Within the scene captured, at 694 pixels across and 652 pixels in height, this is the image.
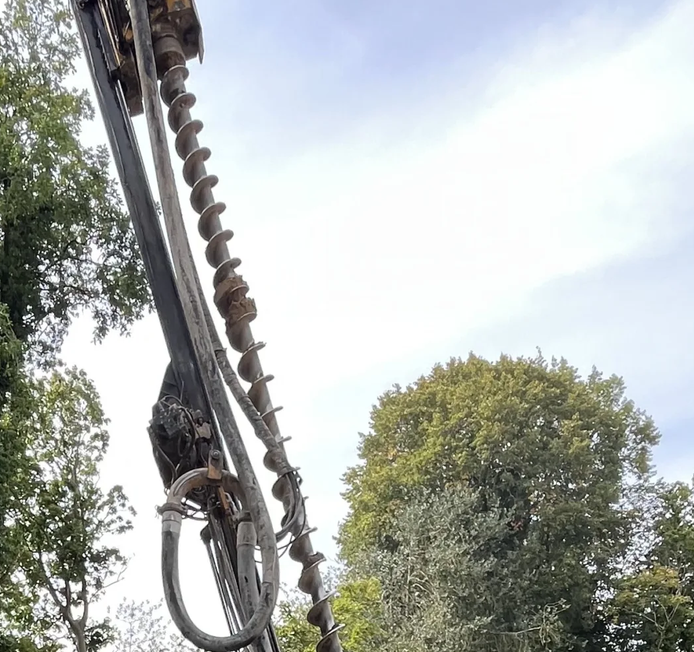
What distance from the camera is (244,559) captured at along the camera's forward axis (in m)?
5.98

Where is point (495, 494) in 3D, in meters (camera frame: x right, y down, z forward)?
(4.08, 4.73, 30.64)

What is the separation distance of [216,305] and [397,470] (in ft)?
87.2

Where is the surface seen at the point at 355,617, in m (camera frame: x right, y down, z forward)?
(0.19, 6.38, 23.54)

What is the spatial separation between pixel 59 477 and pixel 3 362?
628 centimetres

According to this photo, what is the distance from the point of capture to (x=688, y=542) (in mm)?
32183

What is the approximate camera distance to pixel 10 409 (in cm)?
1900

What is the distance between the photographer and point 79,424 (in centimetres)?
2501

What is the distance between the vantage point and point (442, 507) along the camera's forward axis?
93.3 feet

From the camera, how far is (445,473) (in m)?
31.4

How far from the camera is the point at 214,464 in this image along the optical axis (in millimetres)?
6104

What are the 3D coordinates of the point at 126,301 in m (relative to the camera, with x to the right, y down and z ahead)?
(-4.53, -0.47, 22.57)

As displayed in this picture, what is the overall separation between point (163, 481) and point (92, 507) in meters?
19.3

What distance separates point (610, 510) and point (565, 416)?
312cm

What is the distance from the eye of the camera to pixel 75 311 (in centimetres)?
2259

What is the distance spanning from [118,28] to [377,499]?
27.6m

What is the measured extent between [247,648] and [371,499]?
90.8ft

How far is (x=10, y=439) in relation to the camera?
18.7 m
